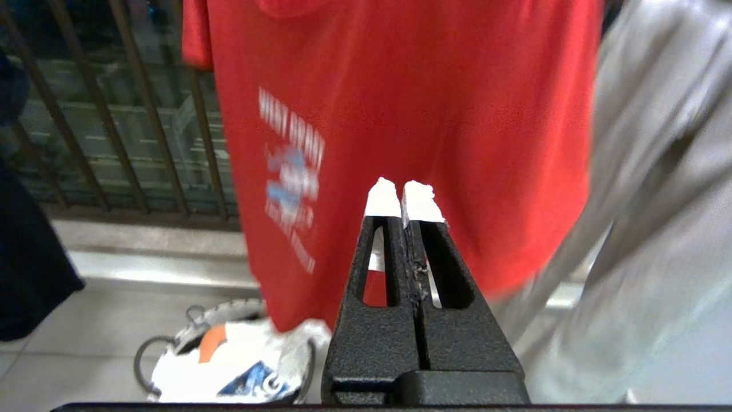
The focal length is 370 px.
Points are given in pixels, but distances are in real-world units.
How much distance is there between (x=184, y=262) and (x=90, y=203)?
0.39m

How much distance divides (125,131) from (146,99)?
155mm

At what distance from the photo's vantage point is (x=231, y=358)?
905 mm

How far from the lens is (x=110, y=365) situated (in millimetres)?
1217

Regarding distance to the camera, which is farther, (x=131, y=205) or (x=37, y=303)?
(x=131, y=205)

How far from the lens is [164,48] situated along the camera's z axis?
923mm

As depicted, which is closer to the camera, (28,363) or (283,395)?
(283,395)

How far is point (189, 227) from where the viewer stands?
1289 mm

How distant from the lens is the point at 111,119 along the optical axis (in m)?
1.07

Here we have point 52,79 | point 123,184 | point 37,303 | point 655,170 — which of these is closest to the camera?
point 655,170

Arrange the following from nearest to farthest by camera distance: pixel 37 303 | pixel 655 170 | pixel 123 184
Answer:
pixel 655 170, pixel 37 303, pixel 123 184

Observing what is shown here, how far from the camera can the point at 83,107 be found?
1.04 meters

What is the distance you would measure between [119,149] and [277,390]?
0.87 m

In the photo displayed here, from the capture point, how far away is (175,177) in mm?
1221

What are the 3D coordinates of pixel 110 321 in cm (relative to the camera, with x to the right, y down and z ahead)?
(-92.4, 40.9, 131.7)

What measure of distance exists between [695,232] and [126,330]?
1.56m

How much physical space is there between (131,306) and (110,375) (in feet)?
0.81

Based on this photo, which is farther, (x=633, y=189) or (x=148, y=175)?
(x=148, y=175)

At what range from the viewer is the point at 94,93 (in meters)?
1.01

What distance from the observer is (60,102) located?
1031 millimetres

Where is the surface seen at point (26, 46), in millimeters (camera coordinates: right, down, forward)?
(-845, -395, 912)

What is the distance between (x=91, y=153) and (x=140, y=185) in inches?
6.58

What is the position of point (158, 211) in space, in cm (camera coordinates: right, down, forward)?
(-75.5, 1.6, 133.3)
